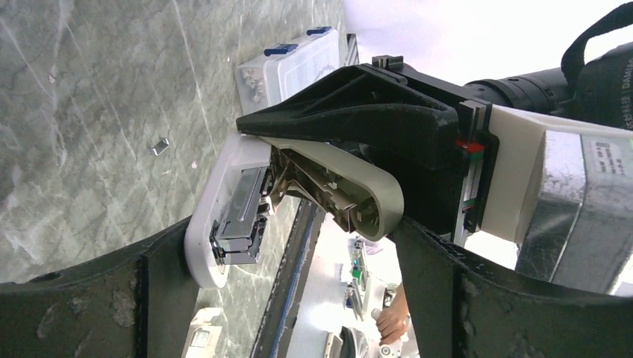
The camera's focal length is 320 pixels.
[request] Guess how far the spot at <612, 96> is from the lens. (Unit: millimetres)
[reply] 139
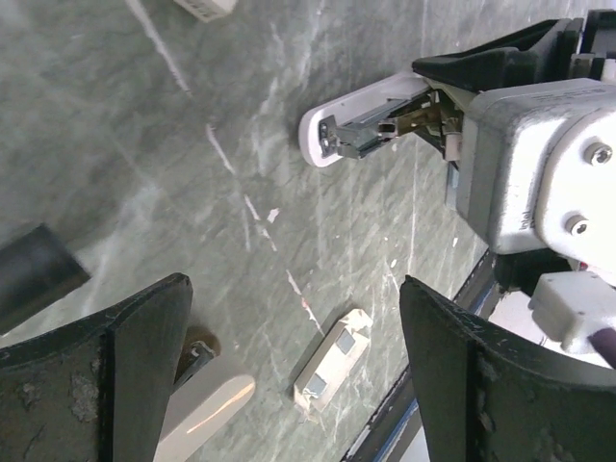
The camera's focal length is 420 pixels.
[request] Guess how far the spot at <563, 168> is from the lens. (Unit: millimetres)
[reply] 100
